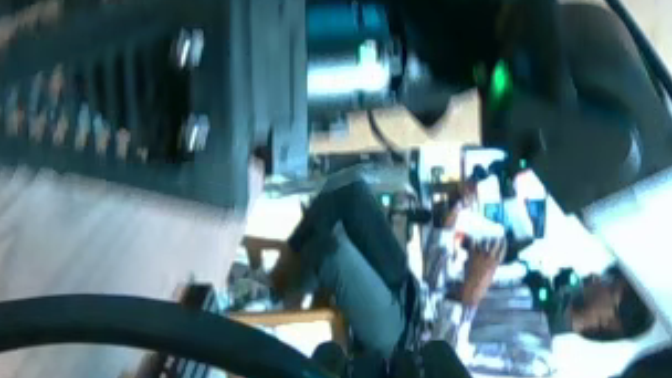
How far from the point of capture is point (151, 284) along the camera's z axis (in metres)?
0.62

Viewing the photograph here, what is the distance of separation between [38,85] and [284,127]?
6.5cm

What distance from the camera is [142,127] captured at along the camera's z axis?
181 mm

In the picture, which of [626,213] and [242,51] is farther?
[626,213]

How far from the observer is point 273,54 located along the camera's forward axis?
195 millimetres

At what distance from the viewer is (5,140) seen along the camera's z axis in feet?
0.55

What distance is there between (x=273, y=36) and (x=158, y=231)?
0.47 metres

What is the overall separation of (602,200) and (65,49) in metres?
0.19

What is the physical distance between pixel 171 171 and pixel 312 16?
0.08m

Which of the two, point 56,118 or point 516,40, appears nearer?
point 56,118

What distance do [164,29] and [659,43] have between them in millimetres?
824

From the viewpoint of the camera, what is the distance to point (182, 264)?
0.69 meters

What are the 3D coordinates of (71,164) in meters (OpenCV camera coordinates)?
(-0.063, -0.006, 0.175)

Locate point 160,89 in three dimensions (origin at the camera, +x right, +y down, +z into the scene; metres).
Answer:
(-0.044, -0.025, 0.180)

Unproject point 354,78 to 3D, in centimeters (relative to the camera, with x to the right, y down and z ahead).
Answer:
(0.6, -3.7, 23.9)

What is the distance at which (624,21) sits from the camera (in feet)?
0.96

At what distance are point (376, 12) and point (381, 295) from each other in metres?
1.89

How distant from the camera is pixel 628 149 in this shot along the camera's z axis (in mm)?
247

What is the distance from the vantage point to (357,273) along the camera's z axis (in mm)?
2066

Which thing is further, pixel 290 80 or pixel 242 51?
pixel 290 80

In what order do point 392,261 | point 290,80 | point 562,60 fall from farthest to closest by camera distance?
point 392,261 > point 562,60 > point 290,80

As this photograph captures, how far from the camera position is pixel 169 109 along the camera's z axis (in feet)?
0.60

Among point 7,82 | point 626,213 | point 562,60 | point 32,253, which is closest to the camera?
point 7,82
